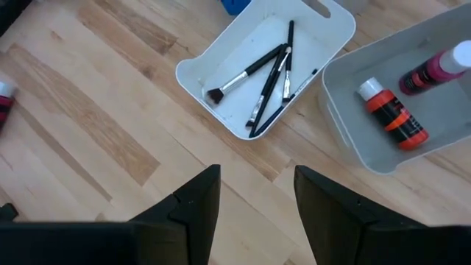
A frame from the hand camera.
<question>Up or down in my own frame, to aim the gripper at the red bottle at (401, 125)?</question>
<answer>Down</answer>
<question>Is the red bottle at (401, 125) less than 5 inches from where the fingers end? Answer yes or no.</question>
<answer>No</answer>
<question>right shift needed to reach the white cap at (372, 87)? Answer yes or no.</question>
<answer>Yes</answer>
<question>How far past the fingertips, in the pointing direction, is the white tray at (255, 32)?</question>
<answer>Approx. 30.6 centimetres</answer>
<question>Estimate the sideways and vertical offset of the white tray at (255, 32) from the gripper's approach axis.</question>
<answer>2.0 centimetres to the right / 7.3 centimetres up</answer>
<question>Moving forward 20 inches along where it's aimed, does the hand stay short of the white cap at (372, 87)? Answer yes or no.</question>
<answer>No</answer>
